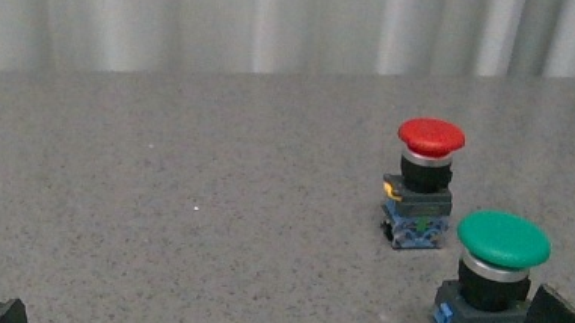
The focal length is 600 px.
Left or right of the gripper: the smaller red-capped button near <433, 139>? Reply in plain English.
Hmm, right.
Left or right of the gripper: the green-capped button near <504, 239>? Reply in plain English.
Hmm, right.
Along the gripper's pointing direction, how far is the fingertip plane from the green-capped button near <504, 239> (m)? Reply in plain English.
That'd be 0.134 metres.
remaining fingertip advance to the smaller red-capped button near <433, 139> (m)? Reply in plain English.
Looks like 0.233 metres.
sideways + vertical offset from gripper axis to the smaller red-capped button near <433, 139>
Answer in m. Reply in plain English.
The gripper should go 0.118 metres right and 0.082 metres down.
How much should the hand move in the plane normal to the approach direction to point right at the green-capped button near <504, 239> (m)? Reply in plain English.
The alignment correction needed for the green-capped button near <504, 239> in the gripper's frame is 0.117 metres right and 0.082 metres down.
